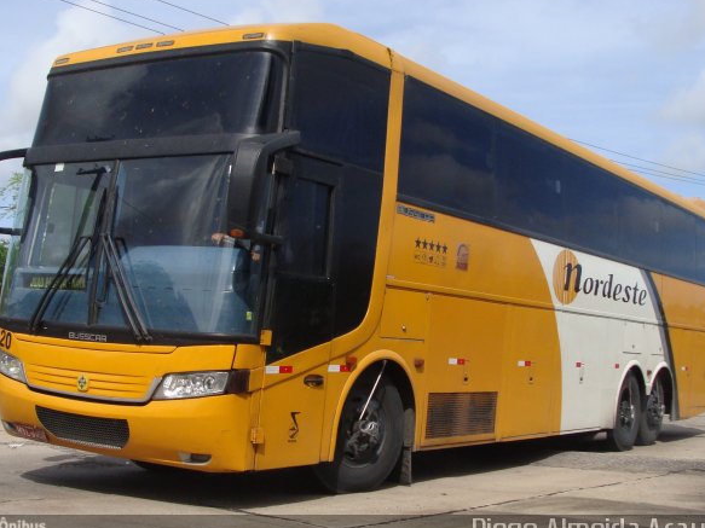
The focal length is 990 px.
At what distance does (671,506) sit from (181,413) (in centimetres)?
464

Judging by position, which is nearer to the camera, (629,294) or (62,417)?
(62,417)

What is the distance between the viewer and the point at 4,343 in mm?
8490

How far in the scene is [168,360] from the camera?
24.5 feet

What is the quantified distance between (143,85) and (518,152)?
16.1 feet

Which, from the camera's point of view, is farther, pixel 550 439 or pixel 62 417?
pixel 550 439

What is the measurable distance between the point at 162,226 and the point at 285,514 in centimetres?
246

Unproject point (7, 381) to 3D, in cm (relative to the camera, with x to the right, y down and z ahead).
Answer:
(-290, 99, 836)

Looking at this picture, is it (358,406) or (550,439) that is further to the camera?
(550,439)

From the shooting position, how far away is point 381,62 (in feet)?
30.1

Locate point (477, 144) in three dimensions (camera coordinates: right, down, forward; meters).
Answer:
(1.34, -1.29, 10.72)

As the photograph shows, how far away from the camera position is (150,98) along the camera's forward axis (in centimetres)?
832

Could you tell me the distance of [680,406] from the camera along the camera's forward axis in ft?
54.1

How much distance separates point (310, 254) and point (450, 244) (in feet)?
7.57

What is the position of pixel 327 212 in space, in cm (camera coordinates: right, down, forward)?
(-21, -44, 841)

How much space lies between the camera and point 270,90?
789 centimetres

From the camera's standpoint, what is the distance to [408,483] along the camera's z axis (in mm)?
9726

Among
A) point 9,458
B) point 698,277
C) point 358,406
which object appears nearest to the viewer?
point 358,406

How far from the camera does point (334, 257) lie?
8.41 m

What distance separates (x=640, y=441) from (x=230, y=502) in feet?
29.9

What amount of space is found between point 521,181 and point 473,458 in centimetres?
387

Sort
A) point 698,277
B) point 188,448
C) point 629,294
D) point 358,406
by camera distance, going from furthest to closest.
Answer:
point 698,277 → point 629,294 → point 358,406 → point 188,448

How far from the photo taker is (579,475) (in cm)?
1148
